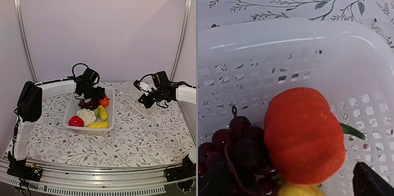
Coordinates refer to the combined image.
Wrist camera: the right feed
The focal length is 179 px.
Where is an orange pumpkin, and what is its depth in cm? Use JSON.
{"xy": [304, 134], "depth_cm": 10.9}
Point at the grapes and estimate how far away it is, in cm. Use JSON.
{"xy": [237, 149], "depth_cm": 10.6}
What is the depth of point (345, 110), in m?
0.152
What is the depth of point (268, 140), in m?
0.115
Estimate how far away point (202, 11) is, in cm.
19.7
